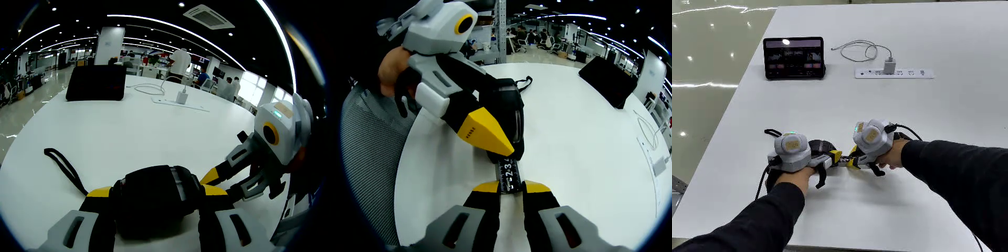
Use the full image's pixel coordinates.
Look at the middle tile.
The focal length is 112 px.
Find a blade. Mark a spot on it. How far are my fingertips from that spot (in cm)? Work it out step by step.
Where the fingertips would meet: pixel (511, 180), depth ≈ 12.5 cm
Blade: pixel (508, 173), depth ≈ 11.8 cm
Ahead = object depth − fingertip depth = 11.8 − 12.5 = -0.7 cm
Right of the fingertips ≈ -0.4 cm
Down from the fingertips ≈ -1.3 cm
Straight-line distance = √(ahead² + right² + down²) = √((-0.7)² + (-0.4)² + (-1.3)²) = 1.5 cm
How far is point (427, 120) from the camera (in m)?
0.20
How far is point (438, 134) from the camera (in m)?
0.17
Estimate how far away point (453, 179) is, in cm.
12.3
